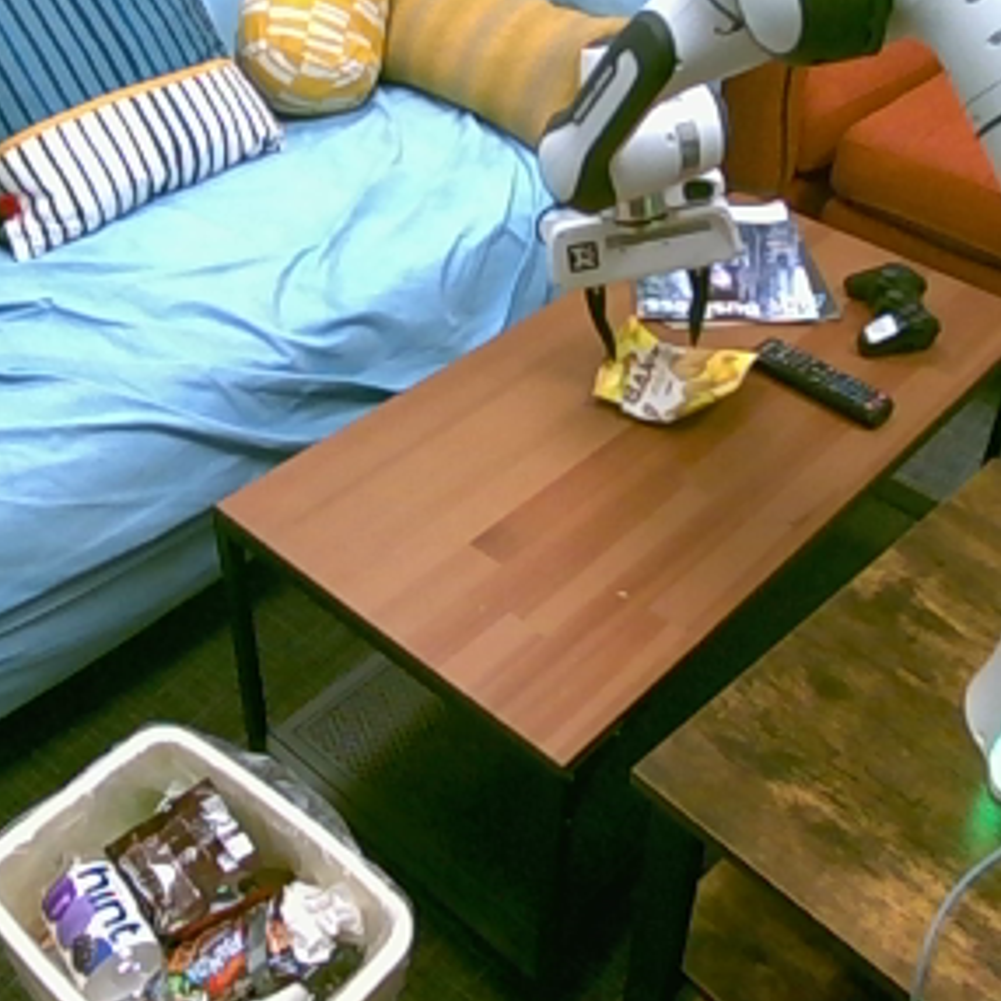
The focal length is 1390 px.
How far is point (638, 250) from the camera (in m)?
1.423
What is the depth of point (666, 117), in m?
1.250
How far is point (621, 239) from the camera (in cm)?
141.9
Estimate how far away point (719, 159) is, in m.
1.282
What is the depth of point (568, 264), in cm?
142.6
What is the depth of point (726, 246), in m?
1.426
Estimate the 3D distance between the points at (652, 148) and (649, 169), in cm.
1.9
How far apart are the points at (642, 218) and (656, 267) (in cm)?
7.3
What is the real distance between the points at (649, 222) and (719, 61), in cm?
32.8
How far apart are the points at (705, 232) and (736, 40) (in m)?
0.372
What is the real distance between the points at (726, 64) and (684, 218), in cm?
33.0
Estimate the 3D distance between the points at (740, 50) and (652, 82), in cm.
7.5
